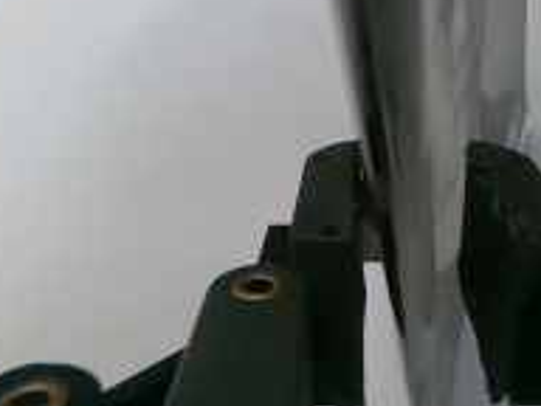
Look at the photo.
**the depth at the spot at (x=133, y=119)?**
35cm

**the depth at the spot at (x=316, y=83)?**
35cm

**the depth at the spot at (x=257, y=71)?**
36cm

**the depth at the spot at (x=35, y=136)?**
35cm

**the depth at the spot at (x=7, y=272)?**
30cm

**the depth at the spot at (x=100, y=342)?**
27cm

